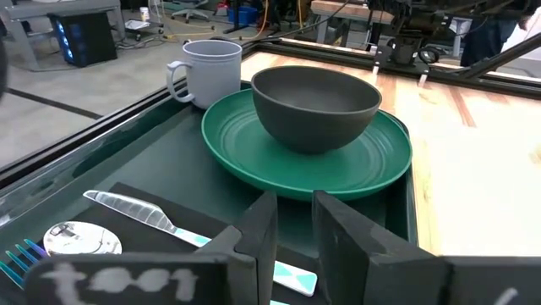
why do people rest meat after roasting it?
Resting lets the juices settle back into the meat so less runs out when it's cut.

distance from camera to the grey mug at 210,72?
Around 0.399 m.

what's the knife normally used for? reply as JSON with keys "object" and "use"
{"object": "knife", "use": "cutting food"}

does the camera sit more than 4.4 m from point 95,21
True or false?
False.

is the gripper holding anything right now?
No, the gripper doesn't appear to be holding anything.

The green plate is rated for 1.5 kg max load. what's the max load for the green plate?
1.5 kg

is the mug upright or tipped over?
upright

